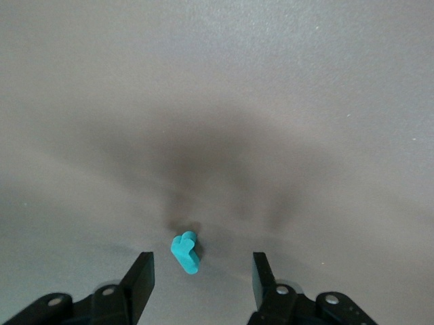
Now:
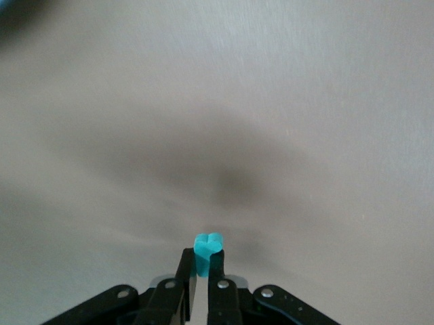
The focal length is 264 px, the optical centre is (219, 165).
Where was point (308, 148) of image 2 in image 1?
[345, 51]
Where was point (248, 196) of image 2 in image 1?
[270, 120]
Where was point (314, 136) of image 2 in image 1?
[353, 34]
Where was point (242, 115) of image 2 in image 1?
[259, 10]
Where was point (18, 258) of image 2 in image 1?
[4, 212]
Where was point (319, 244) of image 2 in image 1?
[359, 180]
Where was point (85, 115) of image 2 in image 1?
[65, 22]
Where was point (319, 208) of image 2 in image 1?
[358, 131]
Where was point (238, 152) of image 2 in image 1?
[256, 60]
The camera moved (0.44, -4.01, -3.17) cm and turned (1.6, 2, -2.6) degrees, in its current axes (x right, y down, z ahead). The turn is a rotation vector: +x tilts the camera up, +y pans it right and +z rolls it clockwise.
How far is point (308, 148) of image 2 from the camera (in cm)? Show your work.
In image 1: (345, 51)
Lens distortion: small
With the camera's turn undone = (345, 51) rotated by (-1.6, -2, 2.6) degrees = (337, 67)
Disparity in y = 67 - 148 = -81 px
Pixels from centre = 67 - 165 = -98 px
Depth = (focal length * move down - pixels from centre * move ahead) / disparity = (264 * (-4.01) - (-98) * (-3.17)) / (-81) = (-1058.64 - 310.66) / (-81) = -1369.3 / (-81) = 16.9 cm
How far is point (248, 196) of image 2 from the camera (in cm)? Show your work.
In image 1: (270, 120)
Lens distortion: small
With the camera's turn undone = (270, 120) rotated by (-1.6, -2, 2.6) degrees = (262, 130)
Disparity in y = 130 - 196 = -66 px
Pixels from centre = 130 - 165 = -35 px
Depth = (focal length * move down - pixels from centre * move ahead) / disparity = (264 * (-4.01) - (-35) * (-3.17)) / (-66) = (-1058.64 - 110.95) / (-66) = -1169.59 / (-66) = 17.7 cm
